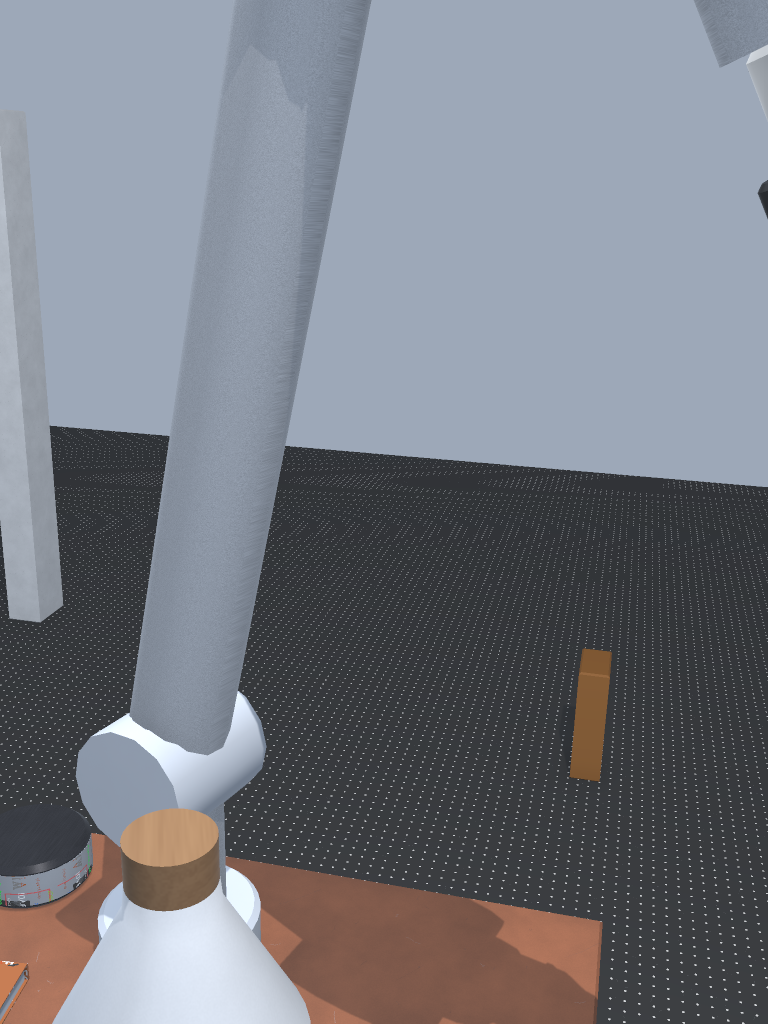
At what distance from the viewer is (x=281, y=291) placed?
52.8 cm

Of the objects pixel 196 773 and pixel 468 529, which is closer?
pixel 196 773

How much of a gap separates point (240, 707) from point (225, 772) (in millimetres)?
44

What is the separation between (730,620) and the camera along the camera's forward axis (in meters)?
3.367

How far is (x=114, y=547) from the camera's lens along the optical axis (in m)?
3.856

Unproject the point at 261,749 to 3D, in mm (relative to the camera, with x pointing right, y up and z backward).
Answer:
(-79, -154, -693)

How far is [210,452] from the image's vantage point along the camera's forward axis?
559 millimetres

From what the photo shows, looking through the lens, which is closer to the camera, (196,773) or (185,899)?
(185,899)

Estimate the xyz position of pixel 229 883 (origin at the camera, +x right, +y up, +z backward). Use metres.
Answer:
(-0.107, -0.256, -0.736)

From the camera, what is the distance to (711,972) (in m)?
1.895

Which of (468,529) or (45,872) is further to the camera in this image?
(468,529)

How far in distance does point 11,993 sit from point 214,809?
17.3 centimetres

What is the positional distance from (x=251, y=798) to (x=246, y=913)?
5.639 ft

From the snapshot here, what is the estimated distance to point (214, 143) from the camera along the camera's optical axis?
0.516 meters

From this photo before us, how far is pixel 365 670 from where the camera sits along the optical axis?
9.773ft

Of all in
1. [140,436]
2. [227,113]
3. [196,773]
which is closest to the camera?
[227,113]

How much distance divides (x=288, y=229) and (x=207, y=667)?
0.254 metres

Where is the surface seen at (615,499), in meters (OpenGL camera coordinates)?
(0.987, 0.053, -4.552)

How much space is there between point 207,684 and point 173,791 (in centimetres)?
6.5

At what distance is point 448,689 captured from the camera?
288.4cm

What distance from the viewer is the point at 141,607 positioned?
3.354 m

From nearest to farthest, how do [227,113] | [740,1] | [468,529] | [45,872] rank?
1. [740,1]
2. [227,113]
3. [45,872]
4. [468,529]

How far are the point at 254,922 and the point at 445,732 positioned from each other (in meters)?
1.997
